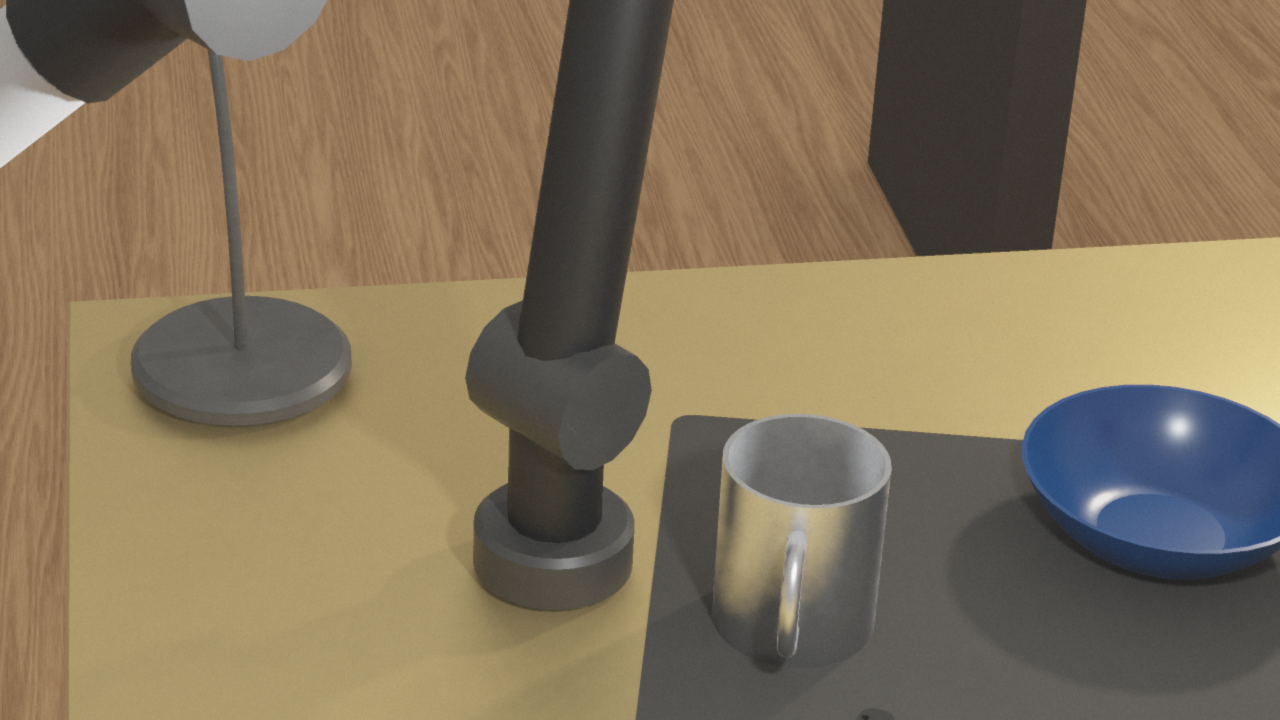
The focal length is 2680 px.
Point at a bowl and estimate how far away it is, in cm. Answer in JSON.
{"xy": [1159, 478], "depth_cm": 156.8}
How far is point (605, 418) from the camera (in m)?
1.40
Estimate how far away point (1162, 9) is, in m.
3.90
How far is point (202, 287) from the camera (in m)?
3.11
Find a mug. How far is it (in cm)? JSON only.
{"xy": [800, 554], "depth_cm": 135.2}
